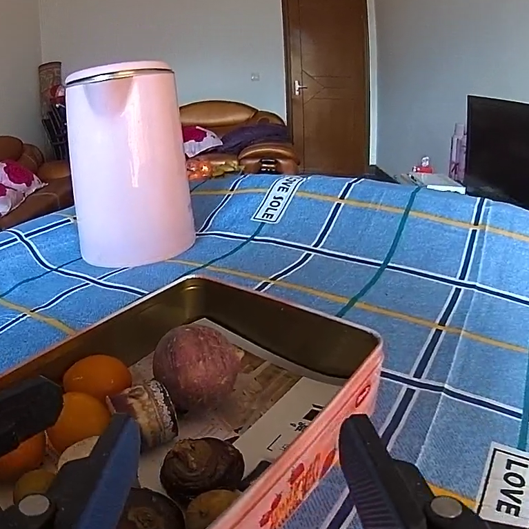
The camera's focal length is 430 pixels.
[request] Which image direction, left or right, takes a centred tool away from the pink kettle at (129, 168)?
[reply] right
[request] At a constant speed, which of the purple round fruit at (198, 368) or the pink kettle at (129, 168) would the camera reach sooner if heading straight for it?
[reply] the purple round fruit
